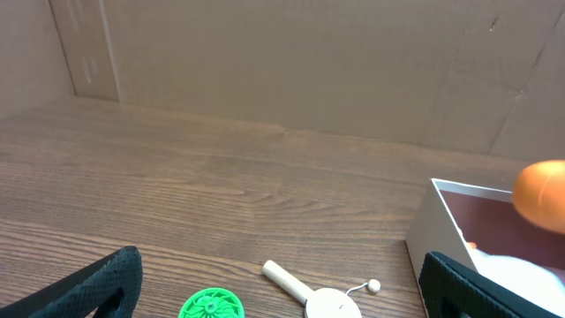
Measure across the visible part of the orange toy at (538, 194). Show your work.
Physical size ≈ 5.4 cm
Edges: (538, 162), (538, 225)
Size in pixels = 225 - 162 = 63 px
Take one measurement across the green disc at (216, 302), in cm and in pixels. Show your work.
Physical size ≈ 4.4 cm
Edges: (185, 302), (240, 302)
Size in pixels = 240 - 185 = 55 px
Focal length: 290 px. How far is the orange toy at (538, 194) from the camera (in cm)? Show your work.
Distance from the camera = focal length × physical size / size in pixels = 290 × 5.4 / 63 = 24.9 cm
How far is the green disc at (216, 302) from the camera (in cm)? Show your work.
Distance from the camera = focal length × physical size / size in pixels = 290 × 4.4 / 55 = 23.2 cm
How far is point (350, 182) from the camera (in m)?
0.457
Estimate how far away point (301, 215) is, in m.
0.374
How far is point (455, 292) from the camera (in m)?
0.077
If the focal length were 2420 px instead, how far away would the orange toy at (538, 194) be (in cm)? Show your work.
Distance from the camera = focal length × physical size / size in pixels = 2420 × 5.4 / 63 = 207.4 cm
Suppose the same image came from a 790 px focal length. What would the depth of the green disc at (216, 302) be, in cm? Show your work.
Distance from the camera = focal length × physical size / size in pixels = 790 × 4.4 / 55 = 63.2 cm
